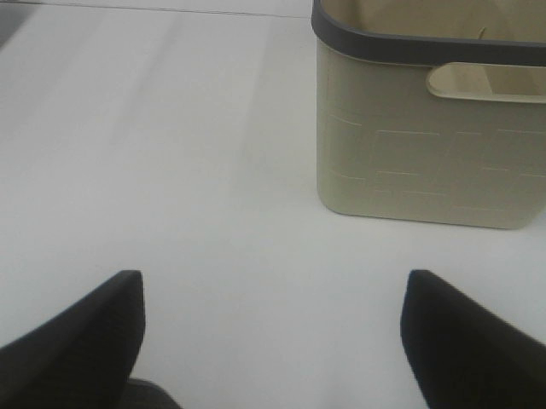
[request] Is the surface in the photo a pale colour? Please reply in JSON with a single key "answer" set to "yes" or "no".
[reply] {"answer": "yes"}
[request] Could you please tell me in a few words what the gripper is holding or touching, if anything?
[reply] Nothing
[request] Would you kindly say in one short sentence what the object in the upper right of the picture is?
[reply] It is a bin-like container with a dark rim.
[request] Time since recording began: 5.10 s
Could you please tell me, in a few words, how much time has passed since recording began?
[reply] 5.10 s
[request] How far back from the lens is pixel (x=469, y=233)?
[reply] 0.429m.
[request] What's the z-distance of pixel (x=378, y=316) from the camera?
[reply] Roughly 0.376m from the viewpoint.
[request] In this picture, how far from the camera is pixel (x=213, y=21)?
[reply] Approximately 0.671m.
